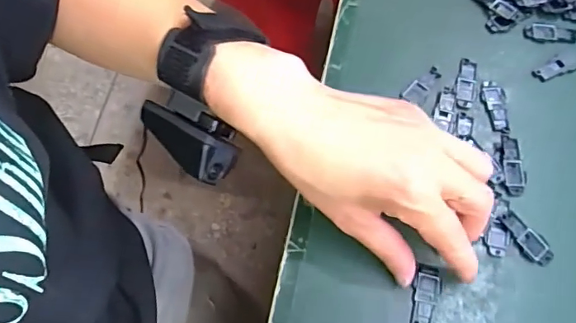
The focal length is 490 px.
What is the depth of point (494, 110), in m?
0.35
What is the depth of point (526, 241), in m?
0.31
